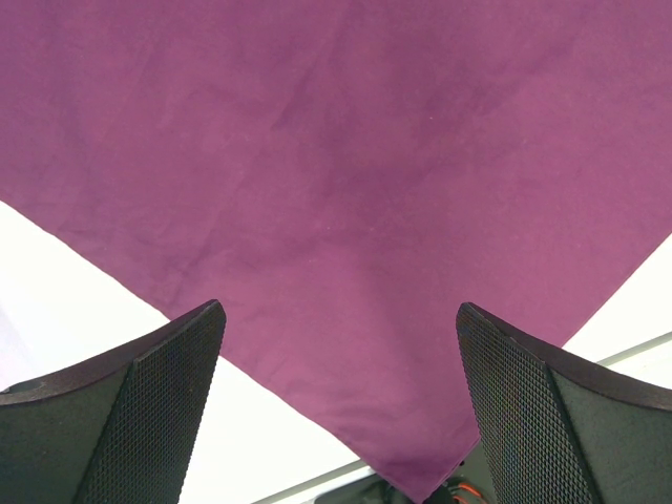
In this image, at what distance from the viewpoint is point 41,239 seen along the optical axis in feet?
1.181

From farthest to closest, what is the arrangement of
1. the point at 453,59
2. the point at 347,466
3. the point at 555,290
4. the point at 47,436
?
1. the point at 347,466
2. the point at 555,290
3. the point at 453,59
4. the point at 47,436

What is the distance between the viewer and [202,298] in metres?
0.358

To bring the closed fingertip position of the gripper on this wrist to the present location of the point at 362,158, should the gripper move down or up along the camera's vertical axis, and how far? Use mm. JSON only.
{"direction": "up", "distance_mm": 97}

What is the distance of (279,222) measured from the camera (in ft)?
1.117

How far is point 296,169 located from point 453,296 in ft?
0.546

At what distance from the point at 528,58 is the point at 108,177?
347mm

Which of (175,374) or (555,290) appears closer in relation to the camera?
(175,374)

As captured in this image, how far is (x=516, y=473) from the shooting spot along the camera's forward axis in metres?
0.100

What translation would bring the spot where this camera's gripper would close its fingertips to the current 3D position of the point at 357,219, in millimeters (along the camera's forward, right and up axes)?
(186, 13, 49)

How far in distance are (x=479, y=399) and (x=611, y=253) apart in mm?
268

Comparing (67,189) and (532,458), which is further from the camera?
(67,189)

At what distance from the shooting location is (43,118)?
336 mm

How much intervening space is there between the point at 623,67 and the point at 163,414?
0.363 metres

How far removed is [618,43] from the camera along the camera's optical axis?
29.3 cm

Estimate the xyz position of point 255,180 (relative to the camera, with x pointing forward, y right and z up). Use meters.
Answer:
(0.335, -0.071, 0.061)

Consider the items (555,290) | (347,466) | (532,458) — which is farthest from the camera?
(347,466)

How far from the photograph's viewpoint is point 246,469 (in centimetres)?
39.7

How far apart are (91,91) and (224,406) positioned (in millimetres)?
295

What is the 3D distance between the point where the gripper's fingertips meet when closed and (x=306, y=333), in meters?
0.217

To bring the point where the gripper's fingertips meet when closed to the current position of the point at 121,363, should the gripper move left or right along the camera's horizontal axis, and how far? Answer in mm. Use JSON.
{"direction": "left", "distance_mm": 47}

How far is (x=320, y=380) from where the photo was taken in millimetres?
367

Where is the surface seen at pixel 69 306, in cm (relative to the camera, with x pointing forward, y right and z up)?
(37.3, -25.1, -4.7)

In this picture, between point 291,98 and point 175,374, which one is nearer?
point 175,374

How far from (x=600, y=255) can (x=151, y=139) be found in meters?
0.376

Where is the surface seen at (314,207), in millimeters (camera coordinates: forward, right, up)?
(336, -23, 39)

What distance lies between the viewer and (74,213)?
0.351 m
